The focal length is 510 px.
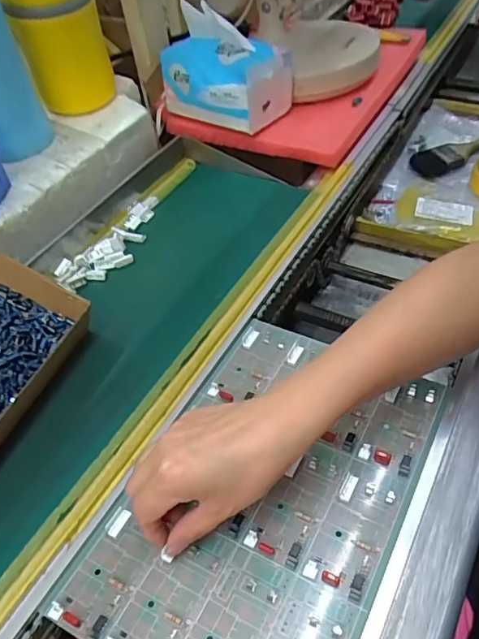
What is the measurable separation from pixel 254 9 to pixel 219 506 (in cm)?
67.1

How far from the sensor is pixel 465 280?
1.134ft

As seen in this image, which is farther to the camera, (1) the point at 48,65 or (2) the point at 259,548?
(1) the point at 48,65

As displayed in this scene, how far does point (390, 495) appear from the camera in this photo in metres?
0.343

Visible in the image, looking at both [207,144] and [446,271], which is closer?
[446,271]

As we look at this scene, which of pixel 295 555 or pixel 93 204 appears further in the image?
pixel 93 204

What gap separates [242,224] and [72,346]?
9.03 inches

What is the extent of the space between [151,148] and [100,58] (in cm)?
10.6

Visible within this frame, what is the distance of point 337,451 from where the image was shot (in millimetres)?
377

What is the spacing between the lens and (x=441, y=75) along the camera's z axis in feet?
2.698

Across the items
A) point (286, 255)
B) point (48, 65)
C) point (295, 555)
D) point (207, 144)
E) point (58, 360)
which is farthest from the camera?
point (207, 144)

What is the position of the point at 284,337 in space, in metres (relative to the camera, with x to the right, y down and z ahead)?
(0.041, 0.017, 0.460)

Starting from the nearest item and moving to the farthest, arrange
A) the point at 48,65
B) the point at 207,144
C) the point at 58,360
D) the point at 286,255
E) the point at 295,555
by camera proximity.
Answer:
the point at 295,555 < the point at 58,360 < the point at 286,255 < the point at 48,65 < the point at 207,144

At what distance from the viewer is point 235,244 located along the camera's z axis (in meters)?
0.543

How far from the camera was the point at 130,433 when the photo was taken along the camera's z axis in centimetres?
39.0

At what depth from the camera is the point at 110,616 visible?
0.310m

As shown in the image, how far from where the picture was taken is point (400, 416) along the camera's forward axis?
394mm

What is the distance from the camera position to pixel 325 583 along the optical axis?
0.311 meters

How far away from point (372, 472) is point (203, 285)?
0.812 feet

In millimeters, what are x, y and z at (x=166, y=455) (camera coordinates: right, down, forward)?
(-43, 80, 295)

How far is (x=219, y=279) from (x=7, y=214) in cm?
21.3

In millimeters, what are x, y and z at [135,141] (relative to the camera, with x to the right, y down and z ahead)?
(-119, -204, 620)

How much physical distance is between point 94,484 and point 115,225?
30.8cm
